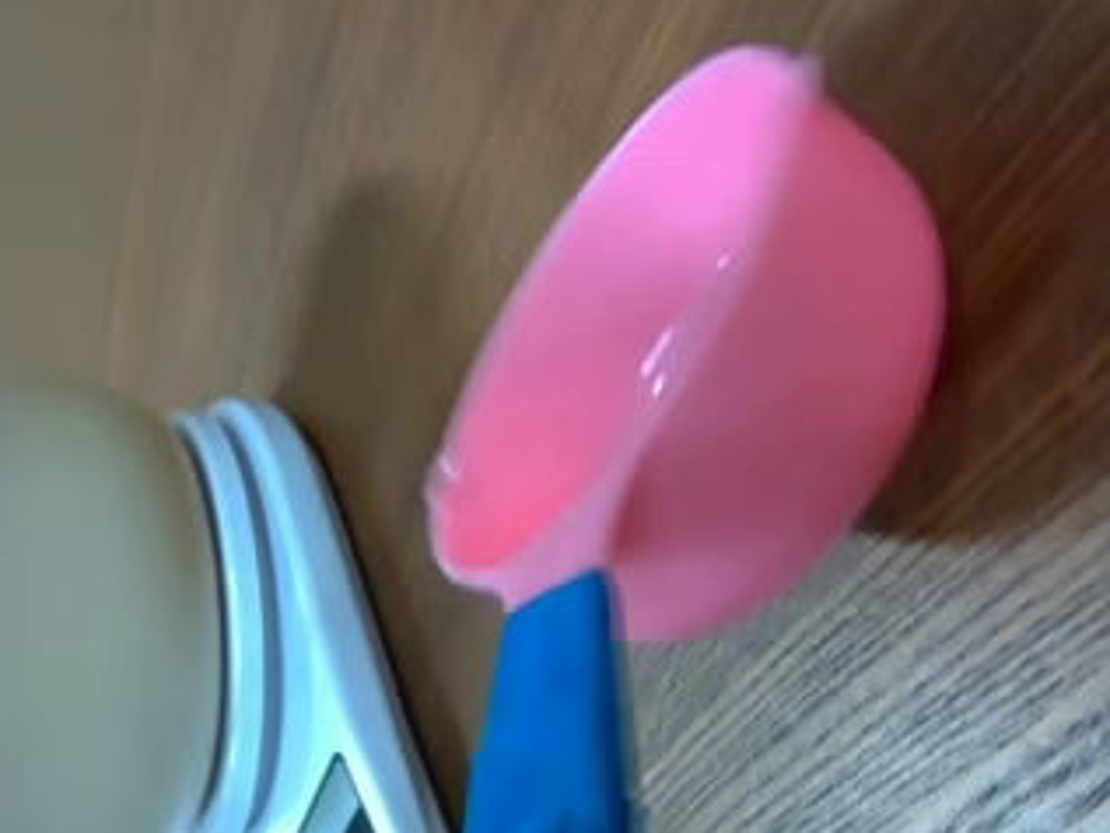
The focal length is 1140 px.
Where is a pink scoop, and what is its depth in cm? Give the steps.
Position in the image: (705, 365)
Opposite edges: (587, 568), (852, 127)
Size in the image = sqrt((852 - 587)^2 + (568 - 127)^2) = 514 px
Real size ≈ 5.3 cm
Depth = focal length * real size / size in the image = 1140 * 5.3 / 514 = 11.8 cm
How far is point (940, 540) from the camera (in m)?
0.145
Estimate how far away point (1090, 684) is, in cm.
12.8
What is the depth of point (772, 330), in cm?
11.1
